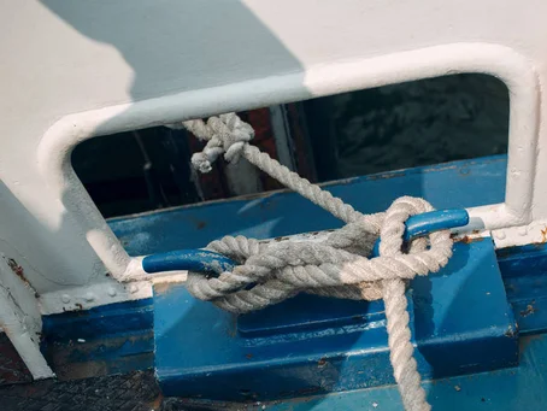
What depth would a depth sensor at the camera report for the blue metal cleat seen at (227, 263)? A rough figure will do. 1.2 m
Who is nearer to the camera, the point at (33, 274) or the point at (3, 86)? the point at (3, 86)
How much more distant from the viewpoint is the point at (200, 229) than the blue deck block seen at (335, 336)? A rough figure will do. 0.2 m
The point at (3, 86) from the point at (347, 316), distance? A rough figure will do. 0.5 m
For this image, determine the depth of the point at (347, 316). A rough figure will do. 1.2 m
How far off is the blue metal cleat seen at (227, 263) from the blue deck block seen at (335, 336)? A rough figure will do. 0.2 m
